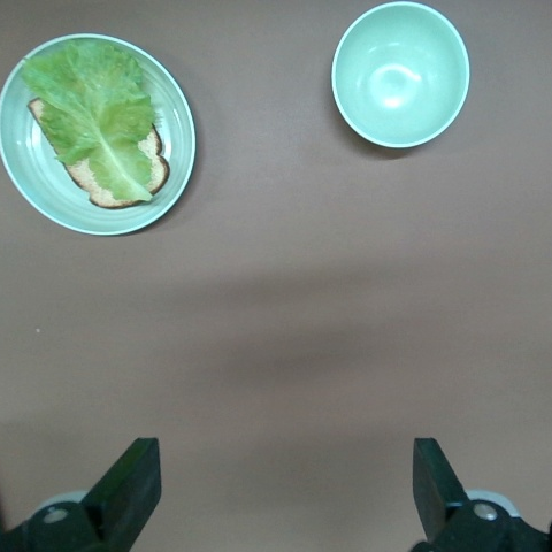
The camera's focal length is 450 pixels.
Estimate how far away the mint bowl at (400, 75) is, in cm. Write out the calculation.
Actual size ≈ 13.6 cm
Edges: (331, 74), (469, 74)
Size in pixels = 469 - 331 = 138 px
Distance = focal length × actual size / size in pixels = 450 × 13.6 / 138 = 44.3 cm
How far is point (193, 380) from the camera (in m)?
0.534
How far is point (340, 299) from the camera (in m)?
0.524
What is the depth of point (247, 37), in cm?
46.7
